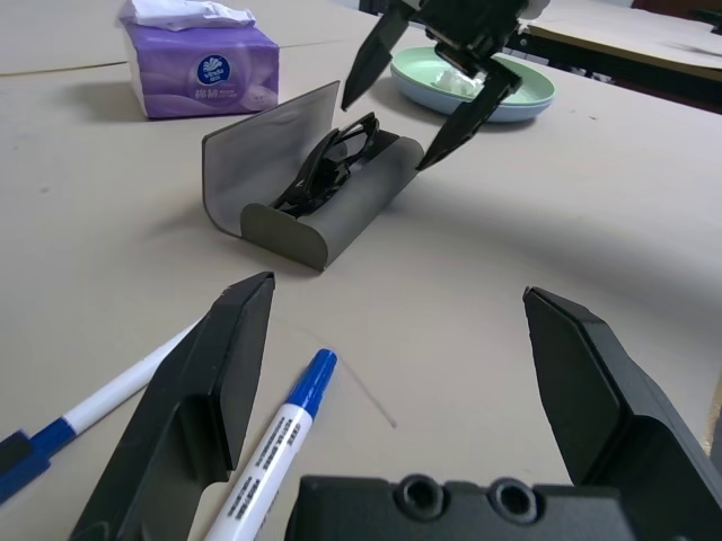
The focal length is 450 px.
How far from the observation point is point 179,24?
38.3cm

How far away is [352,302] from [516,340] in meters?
0.091

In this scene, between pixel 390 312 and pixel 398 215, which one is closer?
pixel 390 312

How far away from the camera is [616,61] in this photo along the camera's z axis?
1.149 metres

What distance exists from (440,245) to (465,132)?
7.7 centimetres

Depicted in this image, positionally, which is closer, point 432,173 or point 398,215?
point 398,215

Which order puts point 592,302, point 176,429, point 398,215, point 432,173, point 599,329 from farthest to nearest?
point 432,173 → point 398,215 → point 592,302 → point 599,329 → point 176,429

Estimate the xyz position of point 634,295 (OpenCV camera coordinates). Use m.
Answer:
(0.176, 0.014, 0.280)

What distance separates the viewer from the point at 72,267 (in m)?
0.239

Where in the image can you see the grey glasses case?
[355, 201]

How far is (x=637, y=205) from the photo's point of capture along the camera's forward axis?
14.89 inches

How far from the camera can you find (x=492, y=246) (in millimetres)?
305

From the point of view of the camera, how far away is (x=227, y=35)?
390 millimetres

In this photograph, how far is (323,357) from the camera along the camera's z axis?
198 millimetres

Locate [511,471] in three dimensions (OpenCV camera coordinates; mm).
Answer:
(63, 82, 181)

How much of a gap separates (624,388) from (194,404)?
0.079 meters

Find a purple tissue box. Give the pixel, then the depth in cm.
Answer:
[202,70], 37.7 cm

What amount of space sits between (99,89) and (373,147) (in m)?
0.289

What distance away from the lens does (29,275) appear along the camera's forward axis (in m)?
0.231
